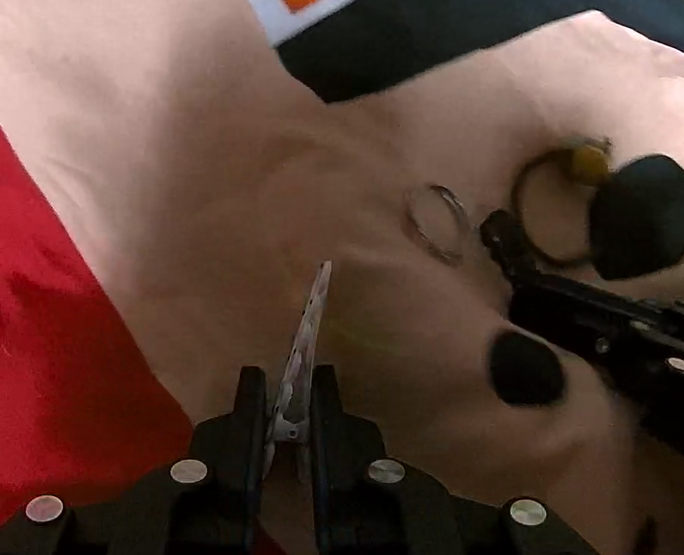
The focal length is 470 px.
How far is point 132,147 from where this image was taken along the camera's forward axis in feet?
0.434

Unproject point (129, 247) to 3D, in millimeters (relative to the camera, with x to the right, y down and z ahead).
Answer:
(-62, -9, 127)

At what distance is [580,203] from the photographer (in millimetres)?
181

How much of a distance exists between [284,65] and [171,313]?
0.095 metres

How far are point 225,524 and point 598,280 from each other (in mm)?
163

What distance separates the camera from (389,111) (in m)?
0.161

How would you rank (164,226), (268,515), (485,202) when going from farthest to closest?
(485,202) → (164,226) → (268,515)

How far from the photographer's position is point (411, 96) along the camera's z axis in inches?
6.48

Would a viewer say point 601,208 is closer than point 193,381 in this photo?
No

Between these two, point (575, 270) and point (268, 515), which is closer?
point (268, 515)

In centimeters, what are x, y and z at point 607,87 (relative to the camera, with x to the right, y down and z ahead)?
(13.8, -9.3, 19.5)

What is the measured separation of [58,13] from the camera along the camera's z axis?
122 millimetres

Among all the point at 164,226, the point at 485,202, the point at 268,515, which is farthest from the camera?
the point at 485,202

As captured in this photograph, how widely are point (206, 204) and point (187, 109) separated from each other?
34 mm

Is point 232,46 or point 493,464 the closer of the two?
point 493,464

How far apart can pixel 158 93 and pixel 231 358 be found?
8.9cm

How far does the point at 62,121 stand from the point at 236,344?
0.303 ft

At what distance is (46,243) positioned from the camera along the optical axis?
11.9 centimetres

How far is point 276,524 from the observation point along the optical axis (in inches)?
4.12

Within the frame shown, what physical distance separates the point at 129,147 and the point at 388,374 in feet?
0.339

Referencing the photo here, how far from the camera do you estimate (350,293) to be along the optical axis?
0.126 meters

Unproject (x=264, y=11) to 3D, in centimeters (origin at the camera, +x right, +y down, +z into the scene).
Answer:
(-2.6, -9.7, 14.9)

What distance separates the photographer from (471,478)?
4.14 inches
